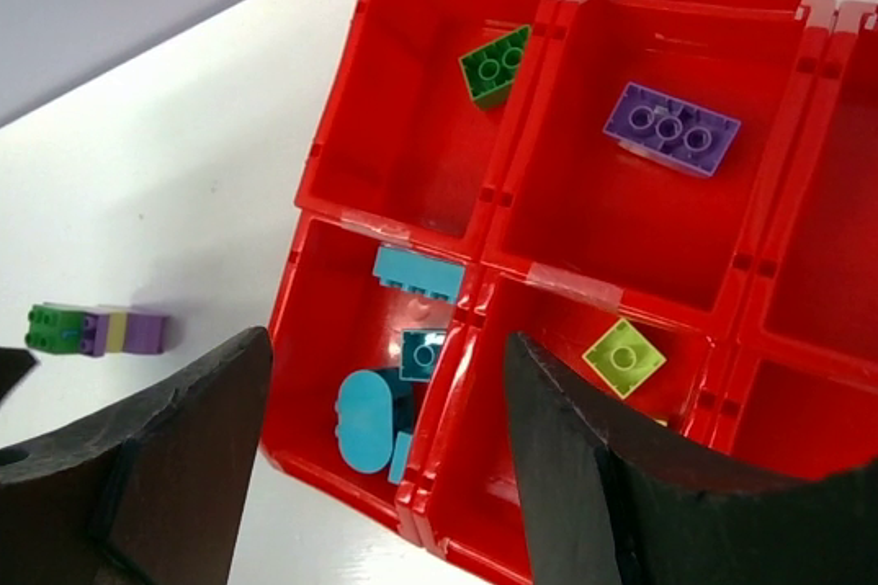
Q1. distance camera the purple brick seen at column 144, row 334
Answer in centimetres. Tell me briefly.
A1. Roughly 49.2 centimetres from the viewpoint.

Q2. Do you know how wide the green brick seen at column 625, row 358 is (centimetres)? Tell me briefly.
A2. It measures about 3.2 centimetres.

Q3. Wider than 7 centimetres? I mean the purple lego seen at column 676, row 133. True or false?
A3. false

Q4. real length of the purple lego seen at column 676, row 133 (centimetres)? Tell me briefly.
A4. I make the purple lego seen at column 676, row 133 about 6.3 centimetres.

